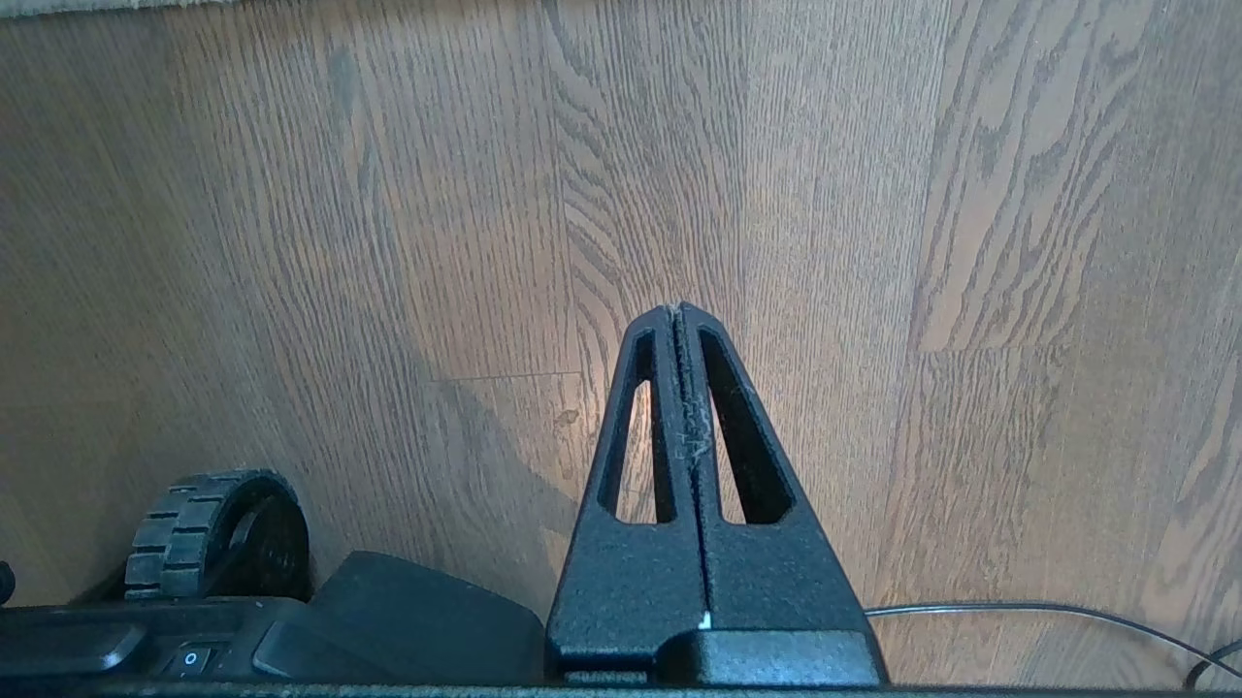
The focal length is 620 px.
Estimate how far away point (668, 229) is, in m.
0.438
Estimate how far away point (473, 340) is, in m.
0.478
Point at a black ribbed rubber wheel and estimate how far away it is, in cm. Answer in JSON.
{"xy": [182, 536], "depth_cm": 42.5}
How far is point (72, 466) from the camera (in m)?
0.530
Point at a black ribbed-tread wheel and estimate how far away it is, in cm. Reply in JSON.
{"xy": [221, 544], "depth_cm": 43.9}
